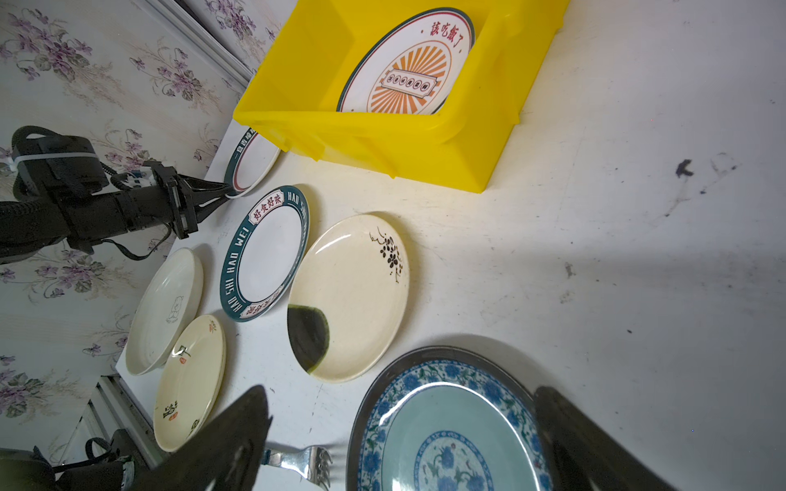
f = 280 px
Input: Which way, left or right, should the teal-rimmed white plate at 266,251 be dragged across the image to reach the blue patterned plate at 443,432?
Output: Right.
Input: The teal-rimmed white plate at 266,251 stays put while the blue patterned plate at 443,432 is moved to it. Is that move closer to the camera or farther from the camera?
Output: Farther.
Input: As the frame is displayed, does the teal-rimmed white plate at 266,251 sit down or up from the blue patterned plate at 443,432?
Output: Up.
